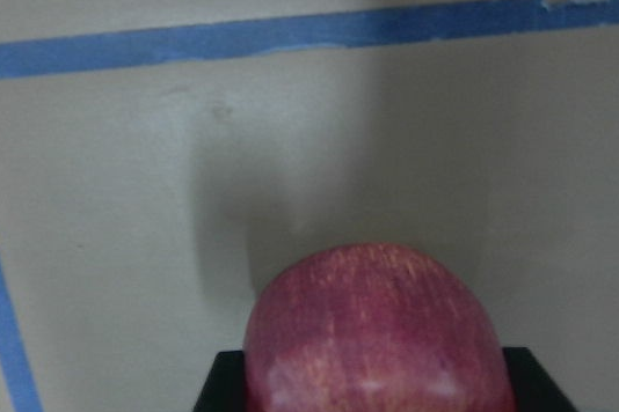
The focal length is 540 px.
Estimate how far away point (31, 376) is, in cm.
17.9
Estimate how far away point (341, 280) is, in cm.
13.9
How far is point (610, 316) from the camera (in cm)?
17.9
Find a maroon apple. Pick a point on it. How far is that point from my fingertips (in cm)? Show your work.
Where the fingertips would meet: at (370, 370), depth: about 16.0 cm
Maroon apple: at (373, 350), depth: about 12.2 cm
Ahead = object depth - fingertip depth = 12.2 - 16.0 = -3.8 cm
Right of the fingertips: about -0.2 cm
Down from the fingertips: about -1.8 cm
Straight-line distance = sqrt(ahead^2 + right^2 + down^2) = sqrt((-3.8)^2 + (-0.2)^2 + (-1.8)^2) = 4.2 cm
